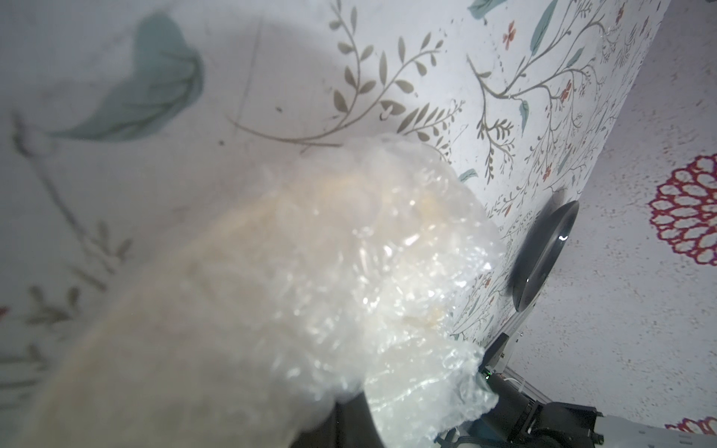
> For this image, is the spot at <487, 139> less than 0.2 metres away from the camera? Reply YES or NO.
YES
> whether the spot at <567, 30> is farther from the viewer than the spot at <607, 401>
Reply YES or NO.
NO
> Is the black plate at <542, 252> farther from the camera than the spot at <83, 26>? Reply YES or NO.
YES
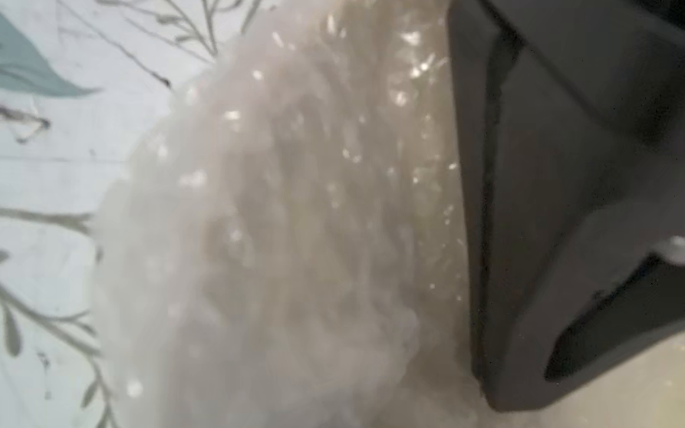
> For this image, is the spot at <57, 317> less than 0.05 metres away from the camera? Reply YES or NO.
NO
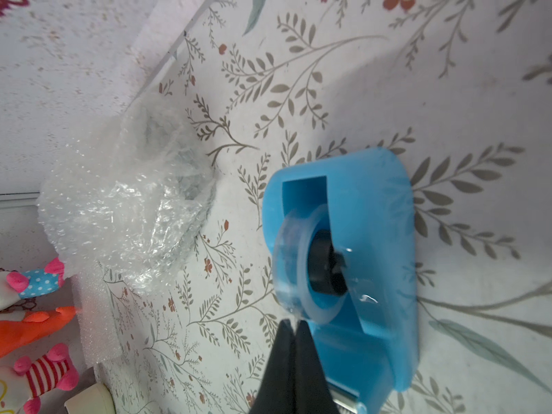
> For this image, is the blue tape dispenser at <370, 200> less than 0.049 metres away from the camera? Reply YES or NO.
NO
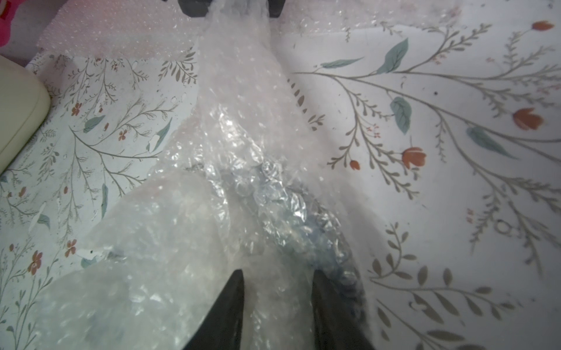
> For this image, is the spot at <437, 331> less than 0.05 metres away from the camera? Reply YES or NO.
NO
